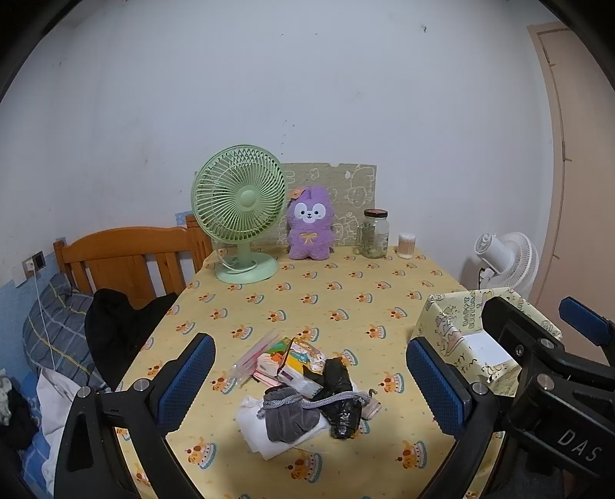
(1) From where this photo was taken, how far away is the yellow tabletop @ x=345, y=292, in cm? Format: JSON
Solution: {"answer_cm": 52.7}
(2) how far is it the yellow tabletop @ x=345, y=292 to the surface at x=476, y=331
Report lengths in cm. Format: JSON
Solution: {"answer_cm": 29.5}
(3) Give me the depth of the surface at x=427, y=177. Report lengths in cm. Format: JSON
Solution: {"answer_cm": 72.2}
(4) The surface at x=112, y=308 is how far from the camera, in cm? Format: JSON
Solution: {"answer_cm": 61.4}
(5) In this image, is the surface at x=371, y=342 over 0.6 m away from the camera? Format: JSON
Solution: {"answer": false}
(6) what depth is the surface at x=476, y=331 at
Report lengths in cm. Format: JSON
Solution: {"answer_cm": 33.5}
